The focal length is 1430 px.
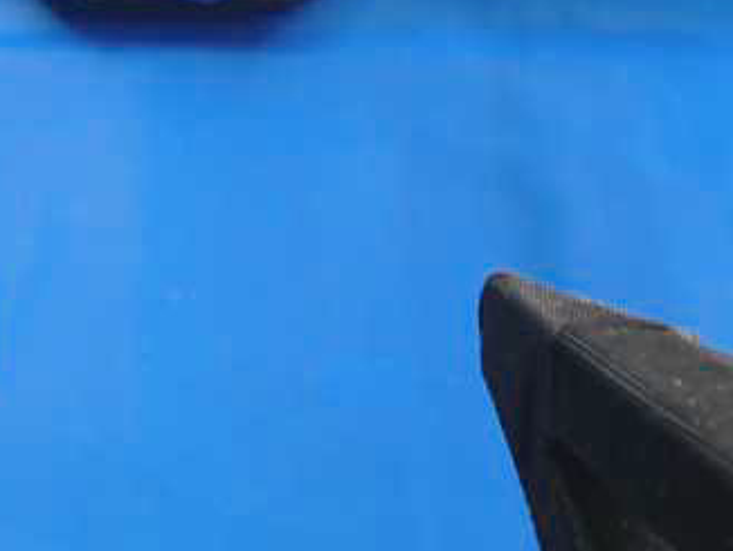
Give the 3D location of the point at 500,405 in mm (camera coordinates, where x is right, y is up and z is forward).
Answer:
(15, -15, 162)

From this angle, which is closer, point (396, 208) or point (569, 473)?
point (569, 473)

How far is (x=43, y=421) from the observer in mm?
479

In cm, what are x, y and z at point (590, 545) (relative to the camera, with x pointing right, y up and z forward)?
(2.1, -2.5, 13.8)

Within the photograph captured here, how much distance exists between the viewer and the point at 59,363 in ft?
1.620

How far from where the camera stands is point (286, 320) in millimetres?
517

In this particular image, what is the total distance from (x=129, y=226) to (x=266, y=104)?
8.4cm

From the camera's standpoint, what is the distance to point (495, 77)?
60.5 centimetres

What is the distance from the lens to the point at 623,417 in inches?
4.83

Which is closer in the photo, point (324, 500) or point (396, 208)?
point (324, 500)

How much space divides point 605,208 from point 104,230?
0.194m

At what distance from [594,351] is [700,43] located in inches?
20.70

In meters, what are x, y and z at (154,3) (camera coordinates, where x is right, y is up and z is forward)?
(-0.088, 0.114, 0.592)

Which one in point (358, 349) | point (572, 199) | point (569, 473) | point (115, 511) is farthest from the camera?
point (572, 199)

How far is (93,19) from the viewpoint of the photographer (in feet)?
1.949

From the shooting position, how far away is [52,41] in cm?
58.6

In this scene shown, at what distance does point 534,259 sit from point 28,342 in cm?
19.1

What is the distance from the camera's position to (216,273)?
0.526 metres

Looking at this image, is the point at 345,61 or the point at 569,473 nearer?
the point at 569,473

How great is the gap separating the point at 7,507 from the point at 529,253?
8.53 inches

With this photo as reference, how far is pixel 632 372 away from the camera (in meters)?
0.125

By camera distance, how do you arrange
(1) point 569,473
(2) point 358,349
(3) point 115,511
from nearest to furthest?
(1) point 569,473, (3) point 115,511, (2) point 358,349

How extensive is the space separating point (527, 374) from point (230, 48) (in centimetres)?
46.4
